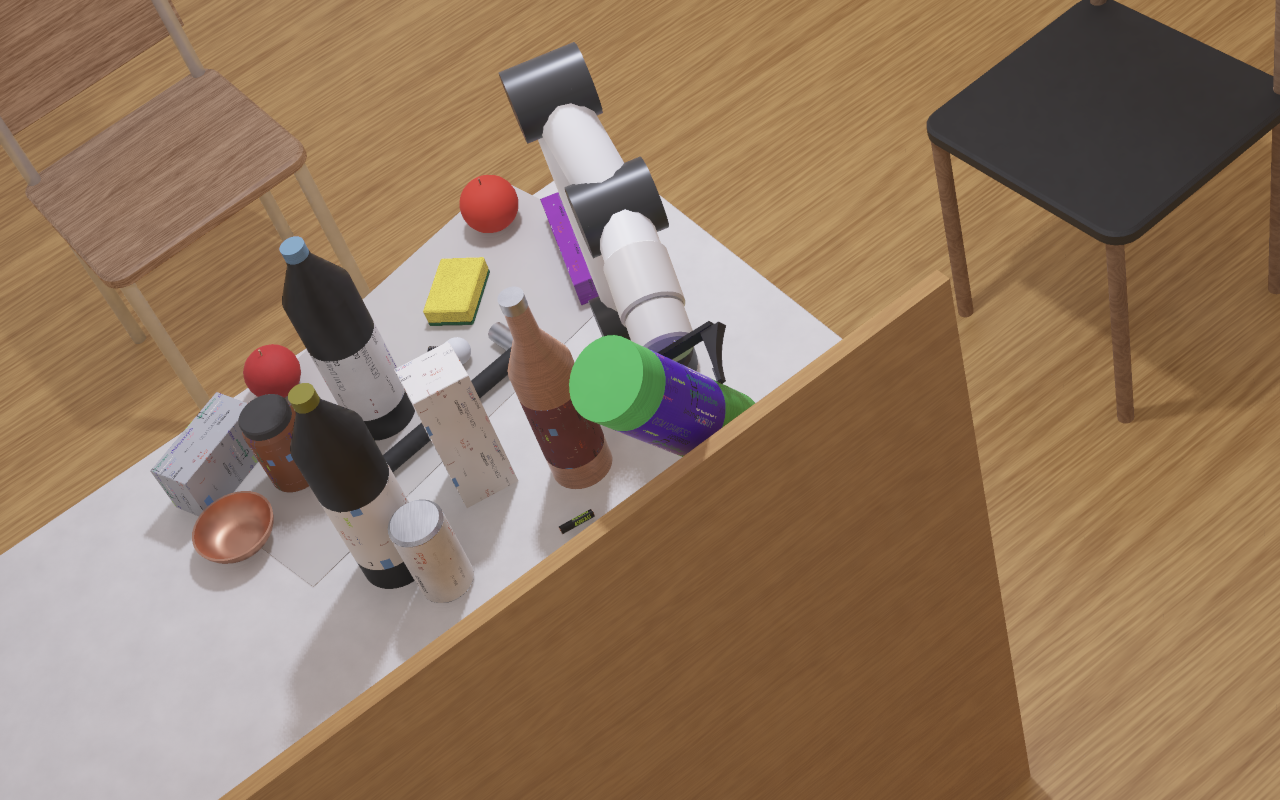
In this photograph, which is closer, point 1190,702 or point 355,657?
point 355,657

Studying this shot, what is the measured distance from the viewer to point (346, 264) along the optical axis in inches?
139.33

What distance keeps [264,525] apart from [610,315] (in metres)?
0.51

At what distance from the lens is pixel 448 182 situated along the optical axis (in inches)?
153.64

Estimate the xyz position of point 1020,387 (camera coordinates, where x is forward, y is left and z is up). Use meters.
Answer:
(3.175, -0.665, 0.022)

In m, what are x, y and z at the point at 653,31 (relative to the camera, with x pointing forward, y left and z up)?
(4.068, -0.030, 0.825)

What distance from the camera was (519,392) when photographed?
206.2 cm

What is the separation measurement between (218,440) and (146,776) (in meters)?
0.43

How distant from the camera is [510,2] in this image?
4.27 m

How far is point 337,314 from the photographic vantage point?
84.51 inches

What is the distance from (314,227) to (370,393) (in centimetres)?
174.5

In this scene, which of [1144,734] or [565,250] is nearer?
[565,250]

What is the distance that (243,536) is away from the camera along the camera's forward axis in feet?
7.40

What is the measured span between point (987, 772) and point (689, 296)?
840 millimetres

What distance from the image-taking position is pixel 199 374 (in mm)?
3702

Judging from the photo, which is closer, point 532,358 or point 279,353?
point 532,358

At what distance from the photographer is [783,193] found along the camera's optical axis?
363.2cm
